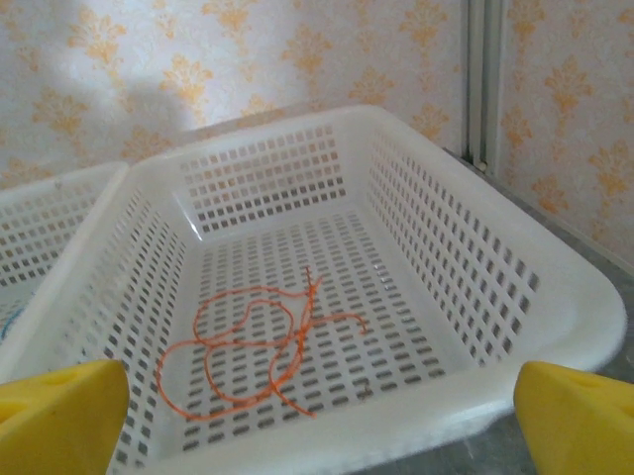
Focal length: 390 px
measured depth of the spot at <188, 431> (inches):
9.6
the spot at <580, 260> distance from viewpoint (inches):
6.4
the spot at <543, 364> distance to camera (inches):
3.4
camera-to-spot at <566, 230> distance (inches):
15.9
